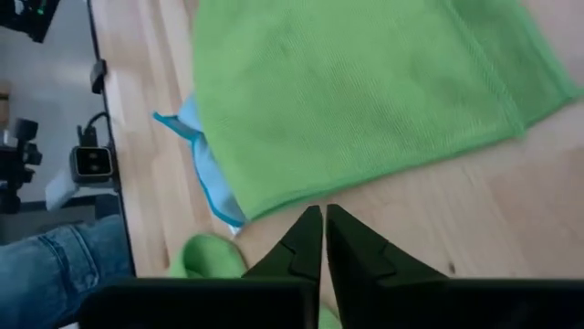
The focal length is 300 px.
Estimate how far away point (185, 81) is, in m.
0.33
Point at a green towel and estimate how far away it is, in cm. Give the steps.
Location: (353, 88)
Edge pixels: (200, 118), (526, 15)
Size in the image = sqrt((526 - 200)**2 + (118 - 15)**2) = 342 px
True size ~ 20.0 cm
Depth = focal length * true size / size in the image = 300 * 20.0 / 342 = 17.5 cm
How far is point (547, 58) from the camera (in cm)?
14.1
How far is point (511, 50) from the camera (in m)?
0.15
